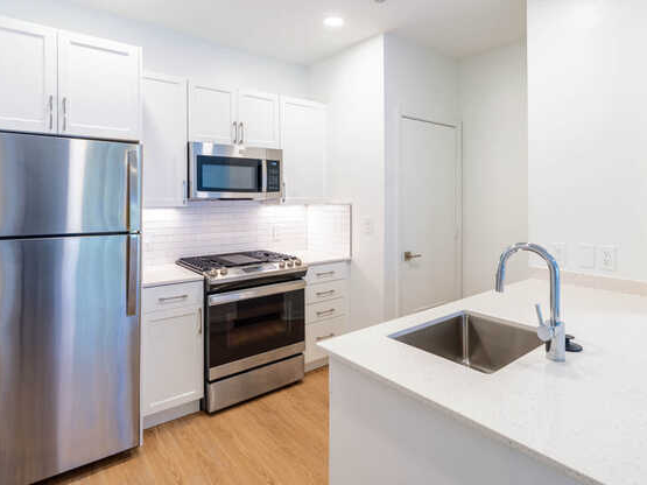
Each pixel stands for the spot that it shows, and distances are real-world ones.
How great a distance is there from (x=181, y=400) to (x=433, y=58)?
3.33 meters

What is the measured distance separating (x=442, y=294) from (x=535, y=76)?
6.45ft

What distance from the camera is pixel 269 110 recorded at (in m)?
3.10

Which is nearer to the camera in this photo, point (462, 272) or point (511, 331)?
point (511, 331)

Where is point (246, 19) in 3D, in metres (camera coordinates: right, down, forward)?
(-0.54, -1.59, 2.74)

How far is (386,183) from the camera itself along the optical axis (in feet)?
9.96

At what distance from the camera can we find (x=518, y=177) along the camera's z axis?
125 inches

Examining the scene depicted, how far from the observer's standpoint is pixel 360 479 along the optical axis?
1187 mm

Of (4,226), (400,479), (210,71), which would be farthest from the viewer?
(210,71)

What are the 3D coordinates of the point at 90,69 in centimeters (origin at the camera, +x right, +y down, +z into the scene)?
(-123, -91, 205)

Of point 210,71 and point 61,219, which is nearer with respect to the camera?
point 61,219

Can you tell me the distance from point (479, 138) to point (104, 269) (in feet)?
10.2

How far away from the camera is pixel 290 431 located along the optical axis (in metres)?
2.37

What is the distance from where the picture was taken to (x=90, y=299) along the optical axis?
198 centimetres

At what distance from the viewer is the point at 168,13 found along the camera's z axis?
2662mm

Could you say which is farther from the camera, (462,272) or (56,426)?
(462,272)

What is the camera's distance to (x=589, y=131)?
2005mm

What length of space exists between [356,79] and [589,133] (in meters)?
1.82

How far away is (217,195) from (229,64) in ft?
4.08

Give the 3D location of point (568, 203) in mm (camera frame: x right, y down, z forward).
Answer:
(1357, -216, 2106)

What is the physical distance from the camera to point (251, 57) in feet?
11.1

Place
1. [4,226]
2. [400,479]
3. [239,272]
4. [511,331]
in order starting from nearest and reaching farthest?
1. [400,479]
2. [511,331]
3. [4,226]
4. [239,272]

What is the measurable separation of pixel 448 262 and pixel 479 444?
9.20 ft
